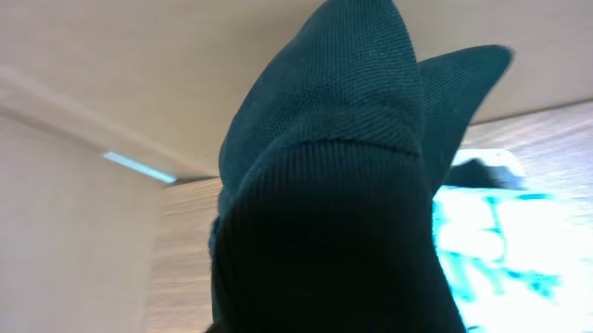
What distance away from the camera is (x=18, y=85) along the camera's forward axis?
27.1cm

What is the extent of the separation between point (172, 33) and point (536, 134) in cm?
39.6

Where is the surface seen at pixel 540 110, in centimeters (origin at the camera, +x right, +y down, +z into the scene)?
(29.2, -6.8, 35.7)

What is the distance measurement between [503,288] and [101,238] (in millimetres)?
467

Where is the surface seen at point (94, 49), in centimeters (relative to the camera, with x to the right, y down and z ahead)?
(-15.8, -9.2, 23.2)

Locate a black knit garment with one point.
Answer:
(323,203)

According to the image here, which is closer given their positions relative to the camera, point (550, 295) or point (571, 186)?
point (550, 295)

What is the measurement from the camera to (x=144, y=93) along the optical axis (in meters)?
0.287

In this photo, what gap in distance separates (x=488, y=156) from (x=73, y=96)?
41.9 centimetres

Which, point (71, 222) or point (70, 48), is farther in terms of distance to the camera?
point (71, 222)

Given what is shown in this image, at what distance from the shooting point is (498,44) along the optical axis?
25.1 cm

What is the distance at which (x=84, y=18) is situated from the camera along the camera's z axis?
8.08 inches

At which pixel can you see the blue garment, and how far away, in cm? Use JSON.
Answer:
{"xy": [490, 250], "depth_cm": 16.4}

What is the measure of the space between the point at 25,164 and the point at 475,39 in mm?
485

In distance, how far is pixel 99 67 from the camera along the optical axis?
0.251 metres

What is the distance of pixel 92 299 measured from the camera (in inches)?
15.62

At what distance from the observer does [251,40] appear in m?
0.232

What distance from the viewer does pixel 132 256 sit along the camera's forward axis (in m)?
0.465

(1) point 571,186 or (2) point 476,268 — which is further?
(1) point 571,186
